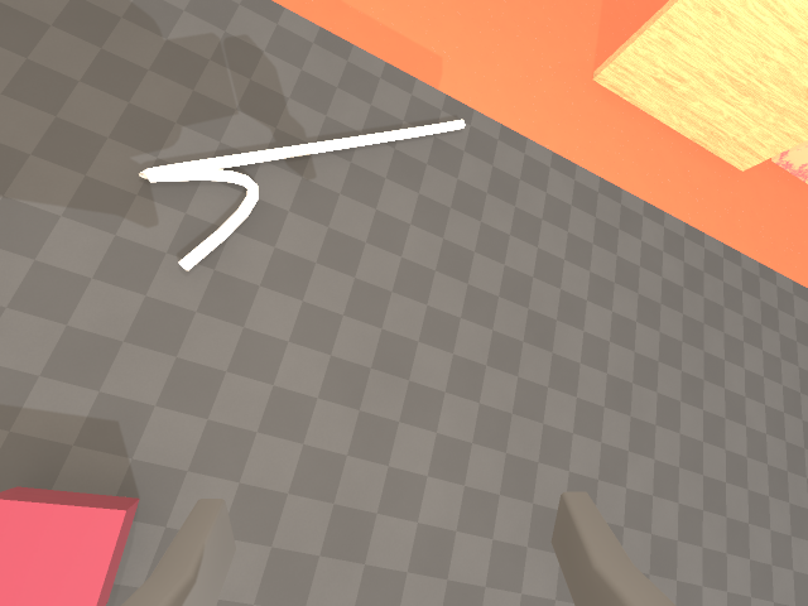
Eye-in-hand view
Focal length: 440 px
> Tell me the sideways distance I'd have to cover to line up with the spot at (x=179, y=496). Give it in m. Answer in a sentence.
Measured left/right from the fingertips, the spot at (x=179, y=496) sits 0.086 m to the left.
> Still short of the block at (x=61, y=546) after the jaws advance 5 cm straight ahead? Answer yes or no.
No
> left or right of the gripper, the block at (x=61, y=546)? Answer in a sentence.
The side of the gripper that the block at (x=61, y=546) is on is the left.
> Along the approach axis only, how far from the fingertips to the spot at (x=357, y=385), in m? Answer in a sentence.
Ignoring sideways offset, the spot at (x=357, y=385) is ahead of the fingertips along the gripper's axis by 0.109 m.
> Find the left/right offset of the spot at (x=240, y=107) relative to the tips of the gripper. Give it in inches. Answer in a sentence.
With respect to the gripper tips, the lateral displacement of the spot at (x=240, y=107) is 3.0 in to the left.
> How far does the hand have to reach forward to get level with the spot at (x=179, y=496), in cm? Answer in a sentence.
The forward offset of the spot at (x=179, y=496) from the gripper's fingertips along the gripper's pointing direction is 6.2 cm.
